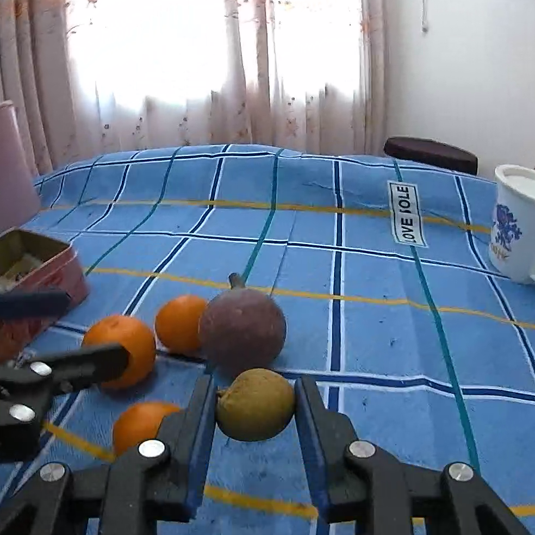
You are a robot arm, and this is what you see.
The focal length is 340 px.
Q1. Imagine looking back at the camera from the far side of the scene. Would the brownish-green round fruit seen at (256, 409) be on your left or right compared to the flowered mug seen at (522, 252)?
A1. right

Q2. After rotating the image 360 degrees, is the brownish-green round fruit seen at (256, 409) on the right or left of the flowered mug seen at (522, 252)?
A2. left

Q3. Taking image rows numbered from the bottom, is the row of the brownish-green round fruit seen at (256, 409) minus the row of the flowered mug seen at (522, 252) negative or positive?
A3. negative

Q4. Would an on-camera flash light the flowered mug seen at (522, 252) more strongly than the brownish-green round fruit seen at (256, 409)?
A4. no

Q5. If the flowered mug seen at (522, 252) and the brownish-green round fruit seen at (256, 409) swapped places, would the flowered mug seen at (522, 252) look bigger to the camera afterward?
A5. yes

